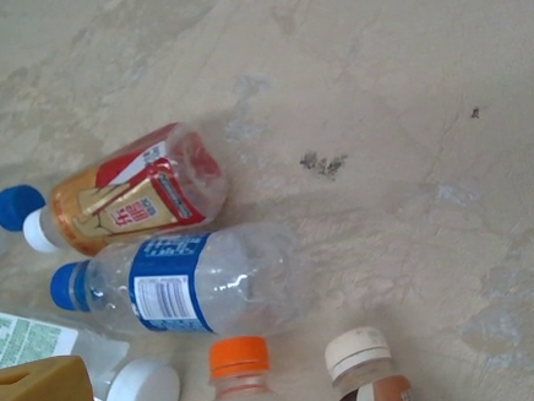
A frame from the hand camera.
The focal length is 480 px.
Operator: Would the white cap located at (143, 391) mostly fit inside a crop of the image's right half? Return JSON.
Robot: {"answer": "no"}
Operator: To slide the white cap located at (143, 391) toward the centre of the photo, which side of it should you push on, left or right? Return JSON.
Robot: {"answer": "left"}
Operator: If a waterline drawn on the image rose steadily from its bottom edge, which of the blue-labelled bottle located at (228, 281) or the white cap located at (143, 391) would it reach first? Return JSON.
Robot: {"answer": "the white cap"}
